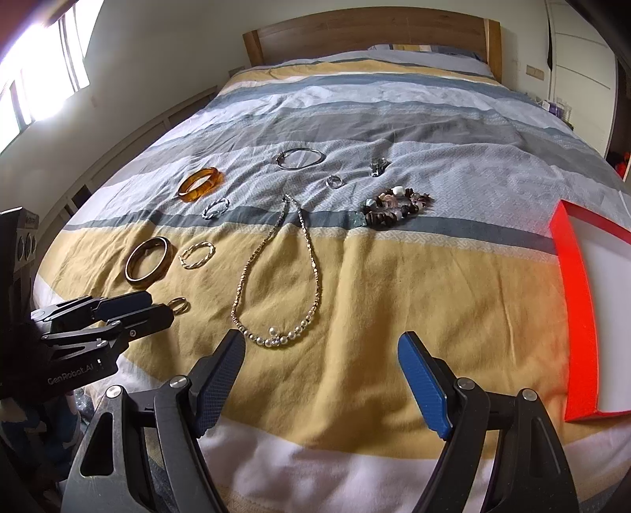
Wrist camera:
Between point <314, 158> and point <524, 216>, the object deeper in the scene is point <314, 158>.
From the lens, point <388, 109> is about forty-three centimetres away.
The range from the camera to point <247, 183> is thirty centimetres.
